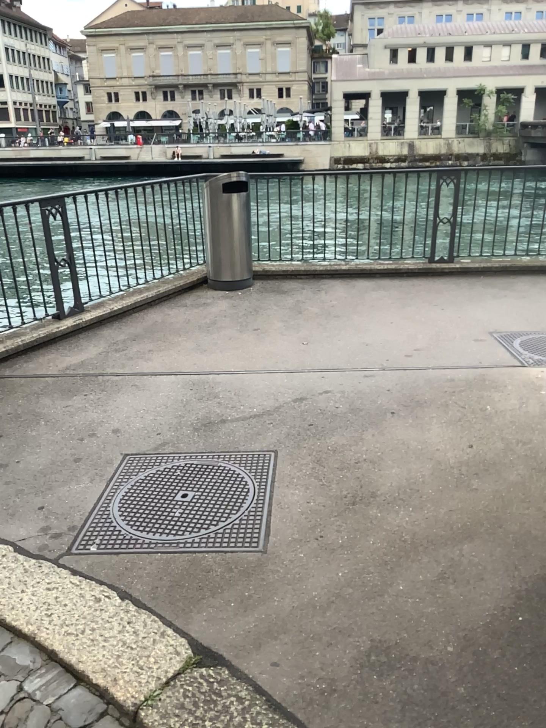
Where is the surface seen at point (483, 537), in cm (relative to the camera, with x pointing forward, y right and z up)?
(241, 85, -73)

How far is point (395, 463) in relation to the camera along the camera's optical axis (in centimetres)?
301

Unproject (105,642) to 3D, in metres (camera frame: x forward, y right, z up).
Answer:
(2.03, -0.56, -0.97)

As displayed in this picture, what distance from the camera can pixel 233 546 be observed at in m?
2.50

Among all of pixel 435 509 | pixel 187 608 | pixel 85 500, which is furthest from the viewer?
pixel 85 500

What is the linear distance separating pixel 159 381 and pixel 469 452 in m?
2.12

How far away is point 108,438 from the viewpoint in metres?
3.45

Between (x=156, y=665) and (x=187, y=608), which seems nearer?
(x=156, y=665)

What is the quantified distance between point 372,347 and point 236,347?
41.7 inches

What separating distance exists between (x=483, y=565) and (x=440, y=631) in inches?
15.0

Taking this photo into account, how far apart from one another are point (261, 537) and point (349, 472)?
25.1 inches

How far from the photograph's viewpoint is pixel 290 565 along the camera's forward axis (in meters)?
2.35

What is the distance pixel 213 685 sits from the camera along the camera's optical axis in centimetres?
185

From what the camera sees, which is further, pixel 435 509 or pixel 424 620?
pixel 435 509

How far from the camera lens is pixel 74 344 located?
16.1 feet

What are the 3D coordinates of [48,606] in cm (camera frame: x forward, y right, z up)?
(221, -82, -92)

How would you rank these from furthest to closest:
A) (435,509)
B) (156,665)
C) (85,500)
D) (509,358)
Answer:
(509,358)
(85,500)
(435,509)
(156,665)

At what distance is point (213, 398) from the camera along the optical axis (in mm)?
3865

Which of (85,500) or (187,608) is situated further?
(85,500)

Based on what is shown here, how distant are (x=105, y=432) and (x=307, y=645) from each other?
1.96 metres

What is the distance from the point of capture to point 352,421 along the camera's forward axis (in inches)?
136

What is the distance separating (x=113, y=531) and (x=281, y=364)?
2.02 m

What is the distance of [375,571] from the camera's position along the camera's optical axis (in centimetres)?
228
